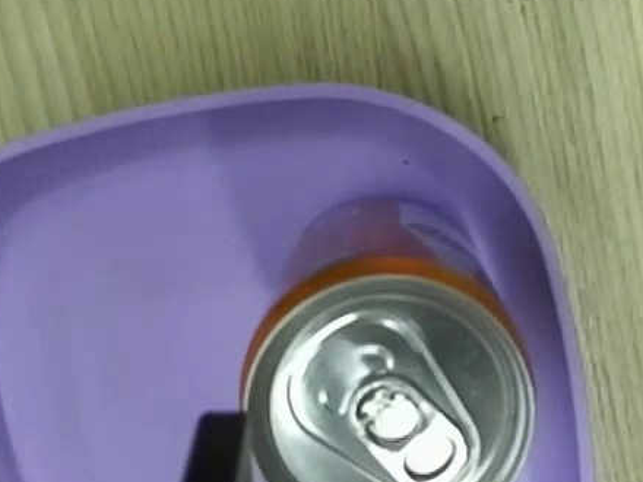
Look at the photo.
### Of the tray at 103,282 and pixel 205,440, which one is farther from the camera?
tray at 103,282

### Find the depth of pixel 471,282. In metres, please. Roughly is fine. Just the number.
0.20

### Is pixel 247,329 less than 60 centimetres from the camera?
Yep.

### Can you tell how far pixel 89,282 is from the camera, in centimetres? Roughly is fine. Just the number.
31

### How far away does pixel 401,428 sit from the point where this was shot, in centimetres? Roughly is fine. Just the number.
20

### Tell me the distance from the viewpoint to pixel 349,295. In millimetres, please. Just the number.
195

